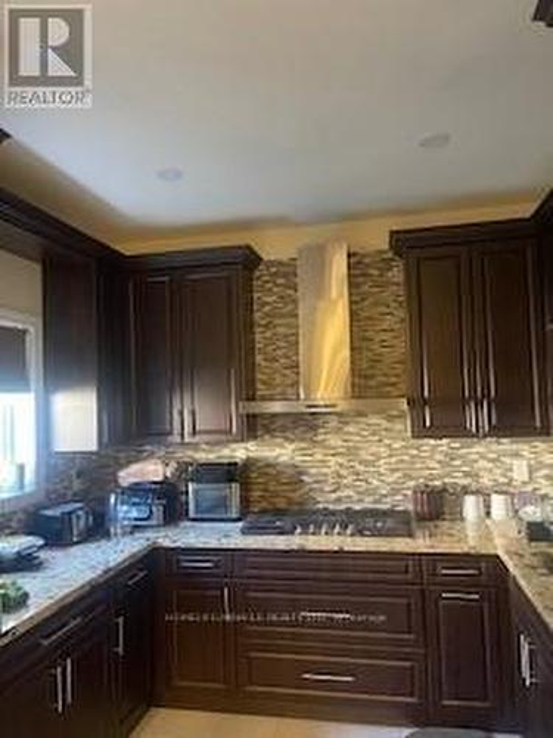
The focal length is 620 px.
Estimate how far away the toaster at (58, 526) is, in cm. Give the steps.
Edge pixels: (32, 523), (93, 523)
Real size ≈ 31.8 cm
Size in pixels = 93 - 32 = 61 px
Distance = focal length · real size / size in pixels = 620 · 31.8 / 61 = 323.2 cm
